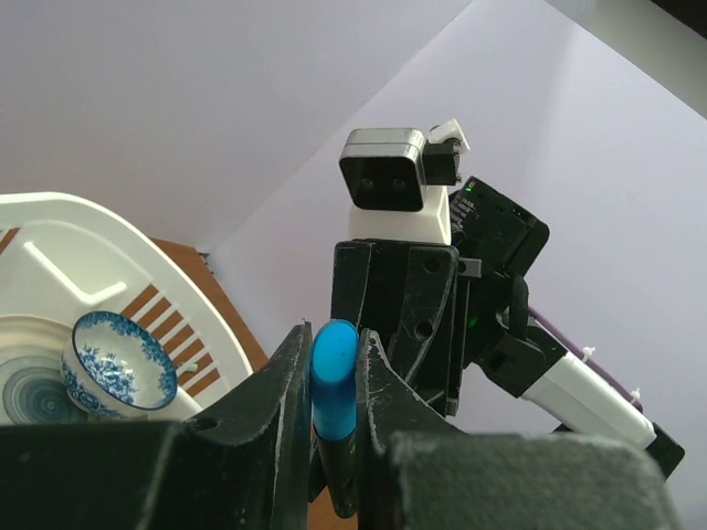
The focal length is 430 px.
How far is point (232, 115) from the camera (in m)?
0.766
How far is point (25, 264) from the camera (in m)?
0.430
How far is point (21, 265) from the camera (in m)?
0.430
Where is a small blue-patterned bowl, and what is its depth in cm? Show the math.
Location: (118, 374)
Edge pixels: (63, 353), (177, 380)
Size in the image = sqrt((177 - 63)^2 + (380 - 353)^2) = 117 px
True size ≈ 11.8 cm
Depth = focal length * true size / size in the image = 430 * 11.8 / 117 = 43.4 cm
